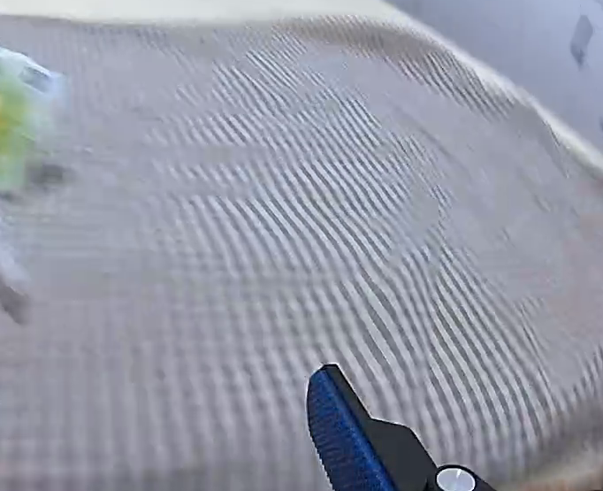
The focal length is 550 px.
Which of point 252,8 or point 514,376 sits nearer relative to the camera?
point 514,376

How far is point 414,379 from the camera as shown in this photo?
33.7 cm

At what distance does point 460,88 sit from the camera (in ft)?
2.829

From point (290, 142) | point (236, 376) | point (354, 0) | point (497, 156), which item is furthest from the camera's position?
point (354, 0)

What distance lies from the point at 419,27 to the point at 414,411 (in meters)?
1.115

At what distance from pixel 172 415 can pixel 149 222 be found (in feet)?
0.540

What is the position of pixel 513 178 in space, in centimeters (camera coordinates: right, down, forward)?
(26.7, -7.9, 63.9)

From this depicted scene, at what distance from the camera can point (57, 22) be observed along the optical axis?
0.712 metres

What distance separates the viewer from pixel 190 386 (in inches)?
10.99

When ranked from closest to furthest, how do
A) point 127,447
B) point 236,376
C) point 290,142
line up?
point 127,447, point 236,376, point 290,142

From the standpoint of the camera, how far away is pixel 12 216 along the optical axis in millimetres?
339

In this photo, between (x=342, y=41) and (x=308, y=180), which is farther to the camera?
(x=342, y=41)

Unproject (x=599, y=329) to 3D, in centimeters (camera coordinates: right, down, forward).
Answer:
(27.8, 7.4, 44.0)

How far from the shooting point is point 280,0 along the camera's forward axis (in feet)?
3.692

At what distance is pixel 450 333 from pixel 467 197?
0.222 m

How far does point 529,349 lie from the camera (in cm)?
39.1

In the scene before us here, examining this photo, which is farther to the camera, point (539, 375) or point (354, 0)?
point (354, 0)

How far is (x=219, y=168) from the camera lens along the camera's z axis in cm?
47.3

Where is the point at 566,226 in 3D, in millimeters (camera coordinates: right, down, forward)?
(311, -19, 579)

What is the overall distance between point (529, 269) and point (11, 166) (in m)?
0.454

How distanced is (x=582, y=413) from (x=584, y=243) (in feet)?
0.784

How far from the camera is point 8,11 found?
2.437 feet

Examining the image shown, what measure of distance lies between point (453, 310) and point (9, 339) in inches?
12.08
